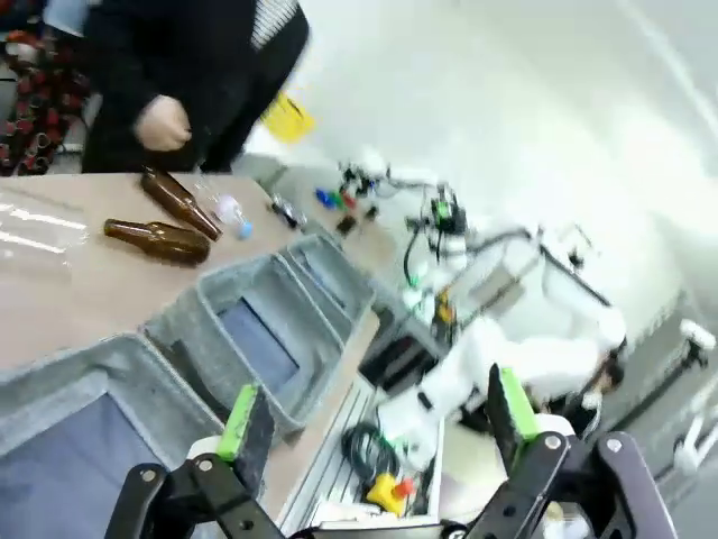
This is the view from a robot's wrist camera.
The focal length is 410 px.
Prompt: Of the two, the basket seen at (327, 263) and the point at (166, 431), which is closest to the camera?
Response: Looks like the point at (166, 431).

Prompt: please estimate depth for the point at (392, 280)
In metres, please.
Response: About 2.221 m.

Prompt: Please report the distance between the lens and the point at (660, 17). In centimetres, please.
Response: Approximately 121.6 cm.

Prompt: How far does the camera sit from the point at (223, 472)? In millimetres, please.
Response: Close to 90 mm.

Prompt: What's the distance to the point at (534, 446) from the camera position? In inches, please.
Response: The camera is 3.5 in from the point at (534, 446).

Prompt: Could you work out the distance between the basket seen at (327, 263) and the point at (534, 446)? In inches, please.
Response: approx 39.1 in

